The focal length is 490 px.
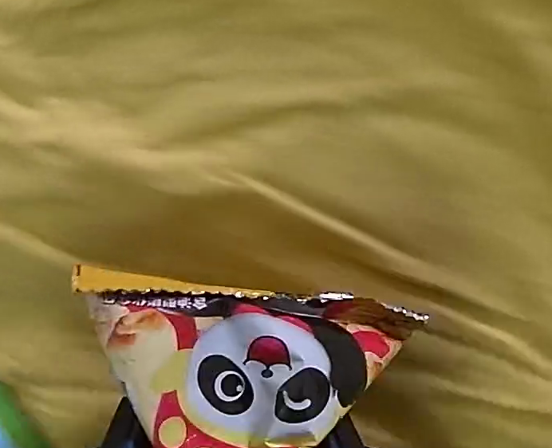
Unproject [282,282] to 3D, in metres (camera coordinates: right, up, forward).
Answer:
(0.002, -0.013, 0.108)

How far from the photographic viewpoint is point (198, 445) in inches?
3.27

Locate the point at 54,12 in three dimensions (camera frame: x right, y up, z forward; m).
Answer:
(-0.051, 0.052, 0.100)

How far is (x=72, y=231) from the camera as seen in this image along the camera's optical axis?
0.111m

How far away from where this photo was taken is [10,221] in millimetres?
112

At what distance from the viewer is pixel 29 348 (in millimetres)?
120

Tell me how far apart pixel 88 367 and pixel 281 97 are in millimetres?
84

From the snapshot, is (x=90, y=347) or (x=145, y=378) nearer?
(x=145, y=378)

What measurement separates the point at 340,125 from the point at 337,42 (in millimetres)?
17

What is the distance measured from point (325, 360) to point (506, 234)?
0.048 metres

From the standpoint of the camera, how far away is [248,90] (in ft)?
0.328

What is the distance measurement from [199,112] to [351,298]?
0.164 feet

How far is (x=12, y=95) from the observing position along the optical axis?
106 mm

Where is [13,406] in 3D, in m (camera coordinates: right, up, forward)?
(-0.077, -0.053, 0.121)

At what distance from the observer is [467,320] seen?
4.06 inches

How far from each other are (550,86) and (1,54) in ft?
0.416

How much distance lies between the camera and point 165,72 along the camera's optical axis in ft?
0.332

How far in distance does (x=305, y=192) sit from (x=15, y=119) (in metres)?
0.073

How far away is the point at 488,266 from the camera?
100mm
